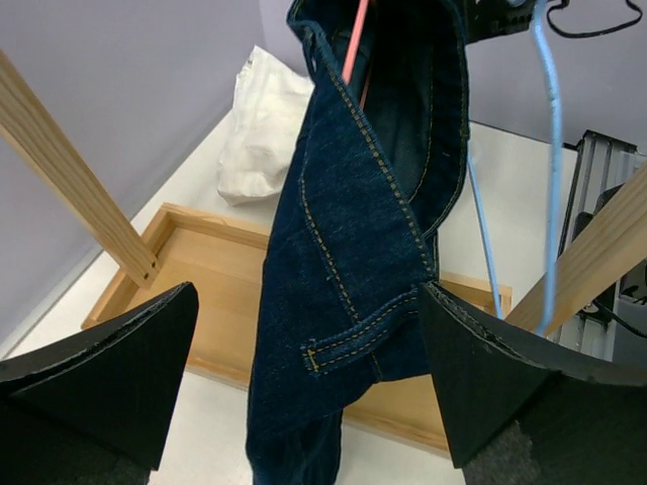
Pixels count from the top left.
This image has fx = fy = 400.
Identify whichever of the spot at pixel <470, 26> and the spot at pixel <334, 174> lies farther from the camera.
the spot at pixel <470, 26>
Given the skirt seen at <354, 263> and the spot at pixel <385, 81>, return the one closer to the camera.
the skirt seen at <354, 263>
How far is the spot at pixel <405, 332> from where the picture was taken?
15.4 cm
